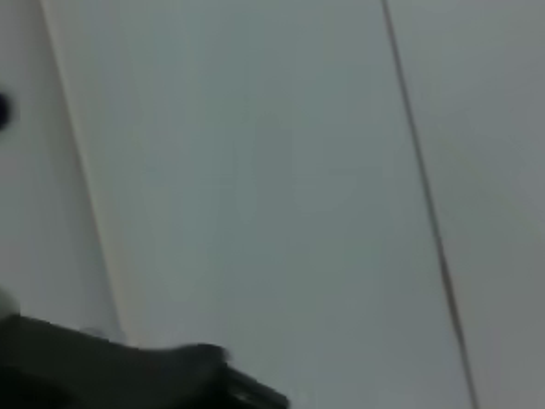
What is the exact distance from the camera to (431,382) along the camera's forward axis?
2.351 feet

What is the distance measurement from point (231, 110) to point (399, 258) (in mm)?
185

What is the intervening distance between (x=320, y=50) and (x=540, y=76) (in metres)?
0.17

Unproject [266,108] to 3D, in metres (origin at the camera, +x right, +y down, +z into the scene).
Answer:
(-0.004, -0.068, 0.787)

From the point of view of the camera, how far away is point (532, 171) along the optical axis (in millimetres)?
612

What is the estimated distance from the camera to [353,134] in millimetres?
719

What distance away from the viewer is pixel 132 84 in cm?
92.5

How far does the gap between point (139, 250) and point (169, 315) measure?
64 mm

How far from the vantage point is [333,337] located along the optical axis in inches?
30.99

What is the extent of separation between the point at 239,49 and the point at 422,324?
0.24 m

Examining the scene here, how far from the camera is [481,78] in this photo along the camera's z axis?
2.052ft

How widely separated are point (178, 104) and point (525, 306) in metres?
0.35

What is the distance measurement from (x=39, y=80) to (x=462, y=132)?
1.655ft

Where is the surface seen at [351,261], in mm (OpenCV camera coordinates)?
(53, 38, 751)

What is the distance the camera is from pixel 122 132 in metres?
0.96

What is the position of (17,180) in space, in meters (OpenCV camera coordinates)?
(-0.230, -0.022, 1.001)

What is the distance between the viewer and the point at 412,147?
68.0 centimetres

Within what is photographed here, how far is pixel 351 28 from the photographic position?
2.290 feet
